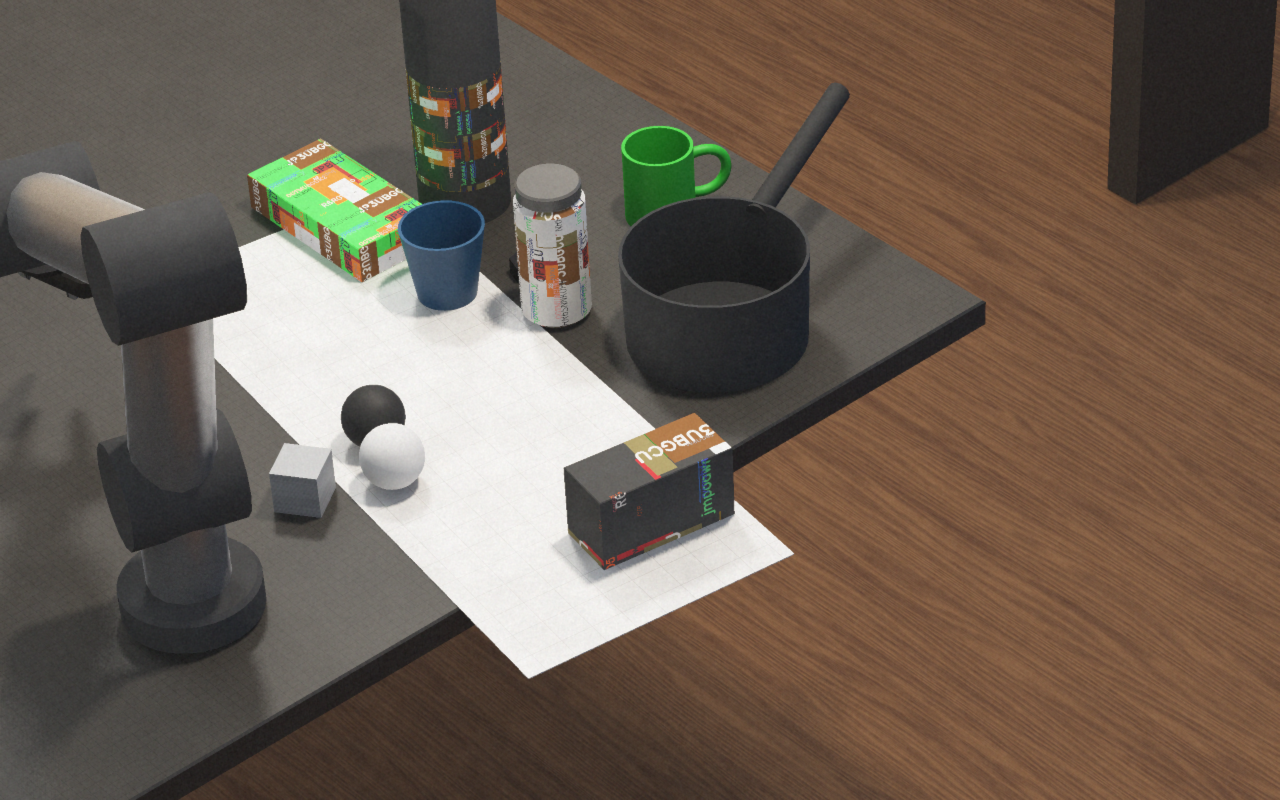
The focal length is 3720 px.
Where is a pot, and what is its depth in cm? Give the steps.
Pixel: (723, 279)
Edges: (643, 216), (809, 244)
Apparent size = √((809 - 643)² + (244 - 216)²) = 168 px
Physical size ≈ 15.2 cm
Distance = focal length · physical size / apparent size = 3720 · 15.2 / 168 = 336.6 cm
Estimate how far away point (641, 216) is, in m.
3.47
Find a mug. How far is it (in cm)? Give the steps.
Pixel: (664, 169)
Edges: (623, 182), (715, 145)
Apparent size = √((715 - 623)² + (182 - 145)²) = 99 px
Physical size ≈ 9.4 cm
Distance = focal length · physical size / apparent size = 3720 · 9.4 / 99 = 353.2 cm
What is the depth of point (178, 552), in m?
3.00
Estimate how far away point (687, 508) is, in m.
3.11
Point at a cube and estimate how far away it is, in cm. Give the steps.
Pixel: (302, 480)
Edges: (298, 514), (306, 446)
Apparent size = √((306 - 298)² + (514 - 446)²) = 68 px
Physical size ≈ 5.9 cm
Distance = focal length · physical size / apparent size = 3720 · 5.9 / 68 = 322.8 cm
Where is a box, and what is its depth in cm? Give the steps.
Pixel: (649, 491)
Edges: (567, 525), (732, 456)
Apparent size = √((732 - 567)² + (525 - 456)²) = 179 px
Physical size ≈ 15.0 cm
Distance = focal length · physical size / apparent size = 3720 · 15.0 / 179 = 311.7 cm
